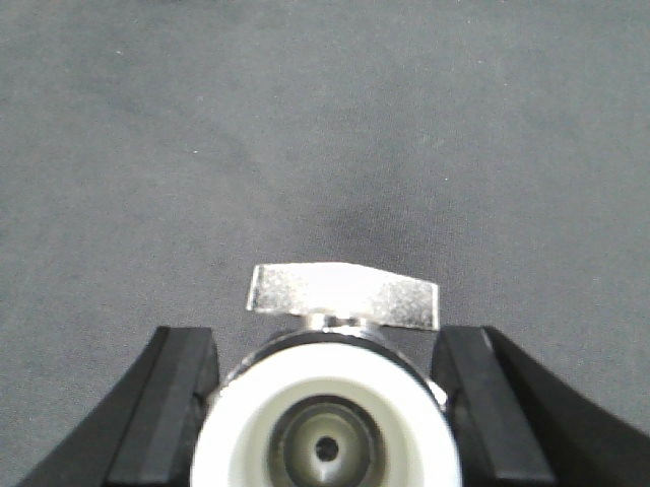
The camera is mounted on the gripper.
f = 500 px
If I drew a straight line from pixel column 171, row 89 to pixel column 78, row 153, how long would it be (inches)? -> 4.9 in
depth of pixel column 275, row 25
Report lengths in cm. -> 63.6 cm
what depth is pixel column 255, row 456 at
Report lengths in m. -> 0.093 m
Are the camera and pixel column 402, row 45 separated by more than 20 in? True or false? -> true
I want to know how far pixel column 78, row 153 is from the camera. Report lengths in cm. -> 53.9 cm
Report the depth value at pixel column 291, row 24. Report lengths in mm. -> 636 mm
